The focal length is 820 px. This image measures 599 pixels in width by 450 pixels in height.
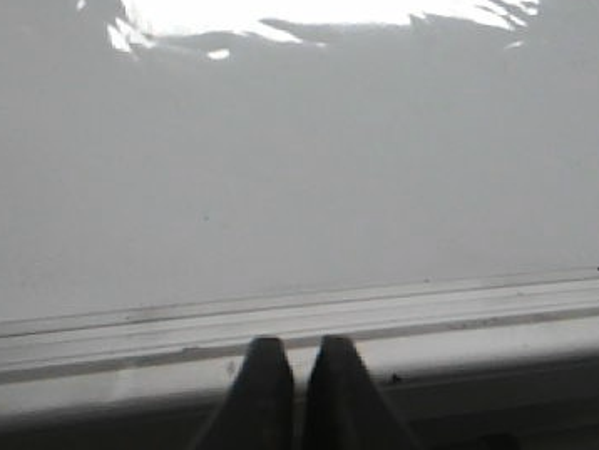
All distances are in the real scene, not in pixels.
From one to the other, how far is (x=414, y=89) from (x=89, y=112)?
0.256 feet

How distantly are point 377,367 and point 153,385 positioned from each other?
0.145ft

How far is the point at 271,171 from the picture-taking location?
0.190 meters

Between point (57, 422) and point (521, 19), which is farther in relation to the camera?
point (521, 19)

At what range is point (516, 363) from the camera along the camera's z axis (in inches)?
7.04

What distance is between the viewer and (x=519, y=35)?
21.1cm

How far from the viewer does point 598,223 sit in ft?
0.672

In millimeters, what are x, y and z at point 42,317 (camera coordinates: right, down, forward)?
(-52, 18, 170)

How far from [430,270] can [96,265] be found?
2.97 inches

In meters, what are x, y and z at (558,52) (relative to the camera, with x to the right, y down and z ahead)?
(0.067, -0.045, 0.212)

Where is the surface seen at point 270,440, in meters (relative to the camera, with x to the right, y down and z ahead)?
(-0.003, 0.022, 0.086)

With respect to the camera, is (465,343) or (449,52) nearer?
(465,343)

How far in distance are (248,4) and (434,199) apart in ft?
0.215

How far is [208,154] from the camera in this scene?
0.617 ft

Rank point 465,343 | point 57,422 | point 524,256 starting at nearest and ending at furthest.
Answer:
point 57,422 < point 465,343 < point 524,256

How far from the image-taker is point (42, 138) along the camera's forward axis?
182 millimetres

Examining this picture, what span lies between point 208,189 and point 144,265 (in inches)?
0.86

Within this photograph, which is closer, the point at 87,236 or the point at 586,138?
the point at 87,236

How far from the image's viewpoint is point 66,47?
0.615ft

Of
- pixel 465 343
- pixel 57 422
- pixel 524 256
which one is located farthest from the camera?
pixel 524 256

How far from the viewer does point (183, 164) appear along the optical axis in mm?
186

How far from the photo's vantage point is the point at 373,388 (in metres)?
0.098

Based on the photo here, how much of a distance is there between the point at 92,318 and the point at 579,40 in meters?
0.140
